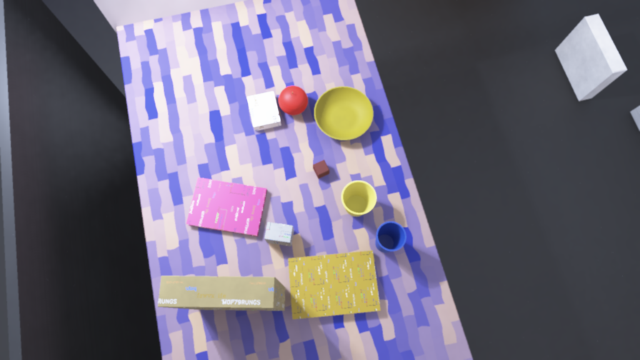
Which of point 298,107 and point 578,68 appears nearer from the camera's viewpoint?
point 298,107

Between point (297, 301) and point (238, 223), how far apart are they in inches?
9.21

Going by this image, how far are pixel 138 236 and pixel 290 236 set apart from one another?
2.146ft

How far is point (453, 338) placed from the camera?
1.032 meters

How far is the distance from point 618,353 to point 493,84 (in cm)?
123.8

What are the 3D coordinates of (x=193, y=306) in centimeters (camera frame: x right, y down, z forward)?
(-22.2, 22.2, 77.7)

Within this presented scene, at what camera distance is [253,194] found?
3.646 feet

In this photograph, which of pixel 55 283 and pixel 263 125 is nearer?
pixel 55 283

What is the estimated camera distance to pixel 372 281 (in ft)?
3.443

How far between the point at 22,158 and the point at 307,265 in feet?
2.101

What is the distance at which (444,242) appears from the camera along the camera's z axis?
1.872m

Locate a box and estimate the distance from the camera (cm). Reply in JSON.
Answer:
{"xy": [221, 293], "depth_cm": 78.5}

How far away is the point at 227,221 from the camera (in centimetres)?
109.0

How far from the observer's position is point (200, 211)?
1.098 metres

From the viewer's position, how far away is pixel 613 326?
177.8 cm

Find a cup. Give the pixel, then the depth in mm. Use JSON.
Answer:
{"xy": [390, 237], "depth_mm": 1097}

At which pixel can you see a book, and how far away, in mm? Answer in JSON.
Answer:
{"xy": [333, 284], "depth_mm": 1046}

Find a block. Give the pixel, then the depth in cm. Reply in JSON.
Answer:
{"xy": [321, 169], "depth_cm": 111.9}

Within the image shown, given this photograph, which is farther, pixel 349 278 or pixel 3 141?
pixel 349 278

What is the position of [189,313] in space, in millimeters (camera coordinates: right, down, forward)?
(-306, 315, 1044)

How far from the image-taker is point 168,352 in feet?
3.341
